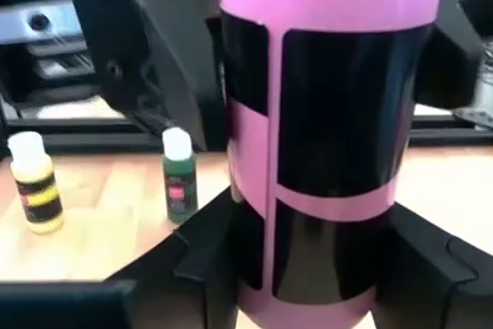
Question: Would you agree or disagree with calling it a mistake to say the bottle near (31, 166) is left of the gripper from the camera's view? Format: JSON
Answer: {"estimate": "disagree"}

Question: Suppose someone pokes the white cap near (26, 143) so it slides right in the picture; does it go toward the centre or away from the centre of the frame? Format: JSON
Answer: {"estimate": "toward the centre"}

